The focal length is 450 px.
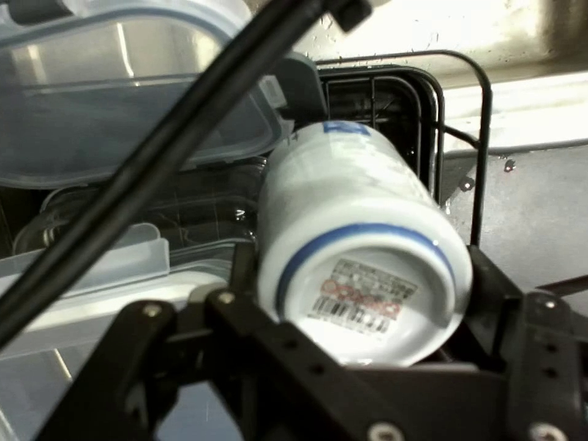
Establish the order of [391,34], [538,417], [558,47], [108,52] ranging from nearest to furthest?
[538,417] → [108,52] → [558,47] → [391,34]

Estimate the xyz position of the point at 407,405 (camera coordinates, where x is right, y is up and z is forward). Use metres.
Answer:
(0.022, -0.036, 0.087)

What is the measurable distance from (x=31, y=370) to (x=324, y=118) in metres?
0.215

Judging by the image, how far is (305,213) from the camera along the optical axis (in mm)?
136

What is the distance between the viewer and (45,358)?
0.798ft

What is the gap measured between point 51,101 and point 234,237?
4.58 inches

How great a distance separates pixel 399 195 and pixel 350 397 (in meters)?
0.076

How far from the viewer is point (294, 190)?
0.152 metres

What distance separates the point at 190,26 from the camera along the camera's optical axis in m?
0.151

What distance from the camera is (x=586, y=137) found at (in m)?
0.311

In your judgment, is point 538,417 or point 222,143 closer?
point 538,417

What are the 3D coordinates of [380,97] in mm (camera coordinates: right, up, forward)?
(53, 76, 281)

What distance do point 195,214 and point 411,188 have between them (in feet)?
0.484

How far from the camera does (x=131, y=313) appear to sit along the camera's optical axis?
0.356 ft

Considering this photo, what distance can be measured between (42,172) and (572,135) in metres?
0.352

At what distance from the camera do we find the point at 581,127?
1.015 feet

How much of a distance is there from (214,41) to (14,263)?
0.163m

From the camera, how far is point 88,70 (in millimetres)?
177

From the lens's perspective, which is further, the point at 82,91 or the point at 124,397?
the point at 82,91

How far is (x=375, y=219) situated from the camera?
13.5 cm

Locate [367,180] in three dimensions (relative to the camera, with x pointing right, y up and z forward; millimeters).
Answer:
(23, 13, 145)

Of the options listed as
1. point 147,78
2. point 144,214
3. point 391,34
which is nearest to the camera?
point 147,78

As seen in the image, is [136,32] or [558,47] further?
[558,47]
